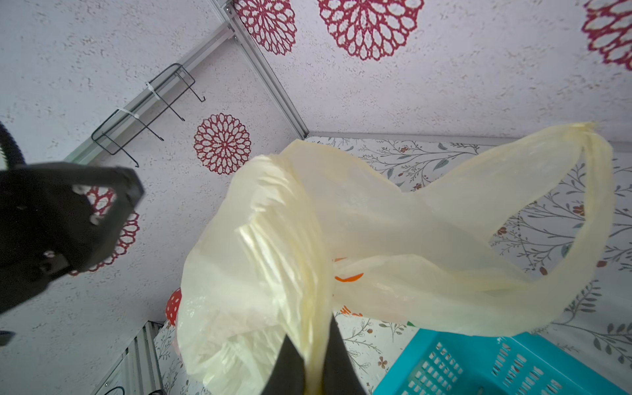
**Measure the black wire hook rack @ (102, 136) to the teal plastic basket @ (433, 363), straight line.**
The actual distance between the black wire hook rack @ (102, 136) and the teal plastic basket @ (433, 363) is close to 27 inches.

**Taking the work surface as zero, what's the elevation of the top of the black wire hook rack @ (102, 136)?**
Measured up from the work surface, the highest point of the black wire hook rack @ (102, 136) is at 14 inches.

